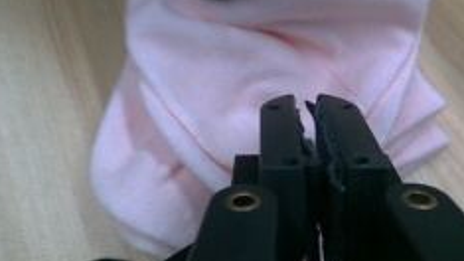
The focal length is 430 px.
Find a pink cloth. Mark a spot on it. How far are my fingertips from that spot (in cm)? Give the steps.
Where the fingertips would meet: pixel (303, 125), depth: about 11.2 cm
Pink cloth: pixel (314, 34), depth: about 10.7 cm
Ahead = object depth - fingertip depth = 10.7 - 11.2 = -0.5 cm
Right of the fingertips: about 0.2 cm
Down from the fingertips: about -2.3 cm
Straight-line distance = sqrt(ahead^2 + right^2 + down^2) = sqrt((-0.5)^2 + 0.2^2 + (-2.3)^2) = 2.4 cm
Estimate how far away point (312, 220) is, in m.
0.072
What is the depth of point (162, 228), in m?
0.099
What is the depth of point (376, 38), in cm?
10.7
